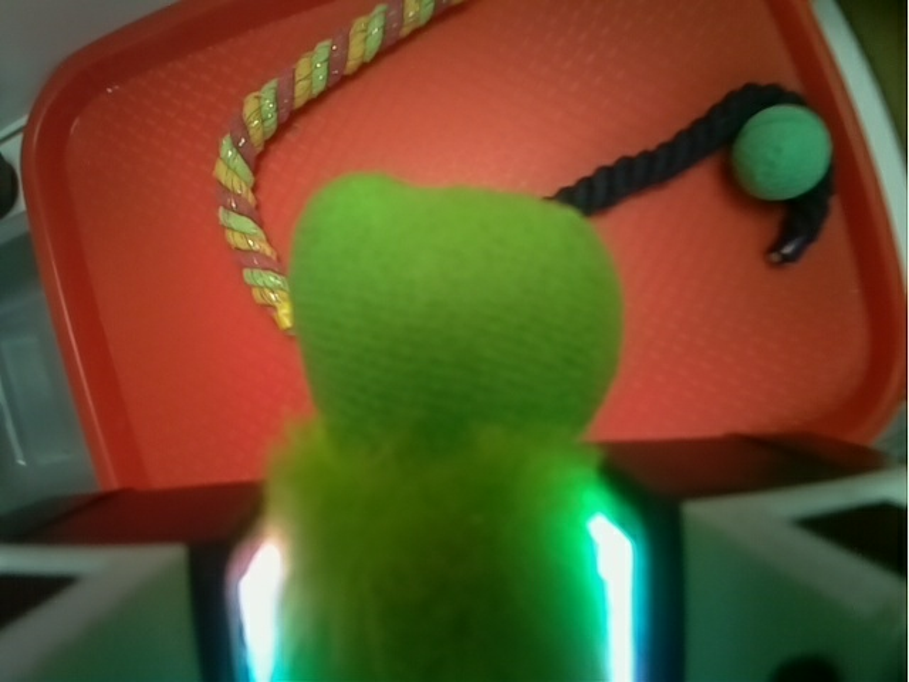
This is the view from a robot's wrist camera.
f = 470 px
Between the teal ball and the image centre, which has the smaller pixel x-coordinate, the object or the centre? the centre
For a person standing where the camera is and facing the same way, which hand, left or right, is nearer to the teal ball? right
